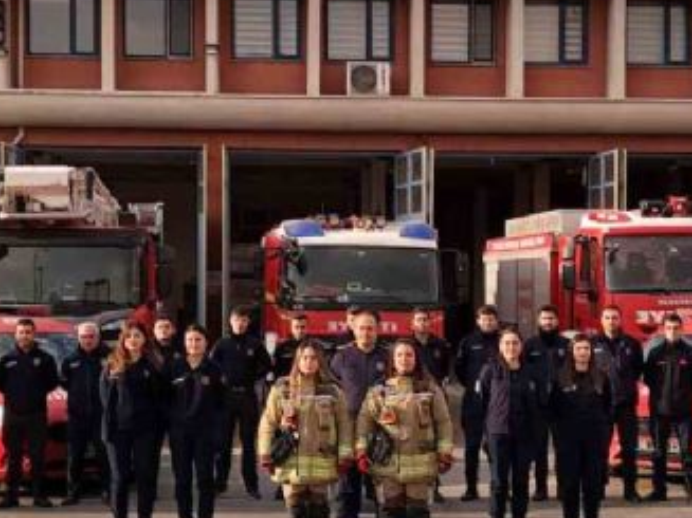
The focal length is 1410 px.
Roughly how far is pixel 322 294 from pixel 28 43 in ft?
48.3

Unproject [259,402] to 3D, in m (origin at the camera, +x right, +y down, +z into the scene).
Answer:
(-0.94, 1.55, 15.16)

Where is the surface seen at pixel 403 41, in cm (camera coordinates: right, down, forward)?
(121, -461, 2990)

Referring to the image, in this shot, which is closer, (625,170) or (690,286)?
(690,286)

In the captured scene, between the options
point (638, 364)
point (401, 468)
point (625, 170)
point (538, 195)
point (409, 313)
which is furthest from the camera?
point (538, 195)

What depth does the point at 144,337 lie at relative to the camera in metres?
11.0

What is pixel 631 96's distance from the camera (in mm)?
30137

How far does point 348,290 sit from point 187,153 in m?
13.3

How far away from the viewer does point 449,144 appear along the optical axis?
1170 inches

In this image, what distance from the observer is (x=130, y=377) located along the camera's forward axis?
1071 cm

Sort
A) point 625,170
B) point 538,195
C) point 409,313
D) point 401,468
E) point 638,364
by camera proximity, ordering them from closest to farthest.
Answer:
point 401,468 < point 638,364 < point 409,313 < point 625,170 < point 538,195

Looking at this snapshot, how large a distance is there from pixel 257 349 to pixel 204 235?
49.5ft

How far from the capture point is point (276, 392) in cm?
950

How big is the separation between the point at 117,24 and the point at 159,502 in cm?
1799

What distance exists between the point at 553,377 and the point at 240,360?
4021 millimetres

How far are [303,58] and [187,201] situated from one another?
33.1 ft

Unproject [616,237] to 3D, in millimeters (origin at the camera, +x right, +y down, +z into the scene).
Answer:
(3572, -278, 18617)

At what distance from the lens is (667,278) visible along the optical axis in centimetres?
1836

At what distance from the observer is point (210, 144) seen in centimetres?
2917

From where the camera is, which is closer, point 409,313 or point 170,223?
point 409,313

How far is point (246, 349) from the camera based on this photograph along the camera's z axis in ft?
45.5

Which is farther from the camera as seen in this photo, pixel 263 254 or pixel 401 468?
pixel 263 254

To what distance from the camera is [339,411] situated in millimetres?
9554
